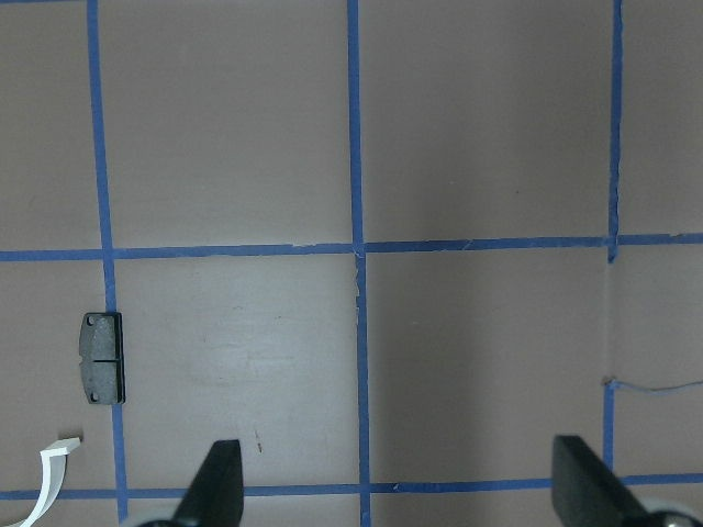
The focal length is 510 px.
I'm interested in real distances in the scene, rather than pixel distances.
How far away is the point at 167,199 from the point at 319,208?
0.472ft

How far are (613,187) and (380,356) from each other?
27.4cm

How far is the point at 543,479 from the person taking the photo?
0.506 metres

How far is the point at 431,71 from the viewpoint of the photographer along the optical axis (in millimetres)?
474

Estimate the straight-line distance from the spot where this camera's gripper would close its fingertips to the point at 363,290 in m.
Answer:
0.332

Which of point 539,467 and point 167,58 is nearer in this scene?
point 167,58

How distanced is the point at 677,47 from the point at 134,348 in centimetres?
58.8

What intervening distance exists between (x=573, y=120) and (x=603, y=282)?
0.516ft

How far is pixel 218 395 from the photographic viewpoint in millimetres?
499

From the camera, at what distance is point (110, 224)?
48.4 centimetres

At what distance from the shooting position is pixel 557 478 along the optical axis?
0.142 m

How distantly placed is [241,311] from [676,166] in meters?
0.437

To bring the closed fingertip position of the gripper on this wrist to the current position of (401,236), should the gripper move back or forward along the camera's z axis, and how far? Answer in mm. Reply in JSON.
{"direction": "forward", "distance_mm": 326}

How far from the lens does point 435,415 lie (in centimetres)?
50.1

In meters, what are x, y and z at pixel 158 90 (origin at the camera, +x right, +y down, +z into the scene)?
(-0.182, -0.163, 0.474)

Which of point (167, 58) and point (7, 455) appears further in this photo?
point (7, 455)

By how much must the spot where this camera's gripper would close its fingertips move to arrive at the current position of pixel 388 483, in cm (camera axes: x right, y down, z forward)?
(2.1, 16.0, 34.6)

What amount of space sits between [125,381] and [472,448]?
0.347 meters

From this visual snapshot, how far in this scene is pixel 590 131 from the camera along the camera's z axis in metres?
0.479

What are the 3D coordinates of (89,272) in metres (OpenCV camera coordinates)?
(-0.254, 0.007, 0.488)

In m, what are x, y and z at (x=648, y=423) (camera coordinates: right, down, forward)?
(0.291, 0.156, 0.502)

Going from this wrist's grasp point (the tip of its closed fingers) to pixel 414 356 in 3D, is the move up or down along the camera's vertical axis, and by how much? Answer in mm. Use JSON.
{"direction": "down", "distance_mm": 31}

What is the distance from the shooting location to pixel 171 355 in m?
0.495

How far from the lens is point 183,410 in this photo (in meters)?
0.500
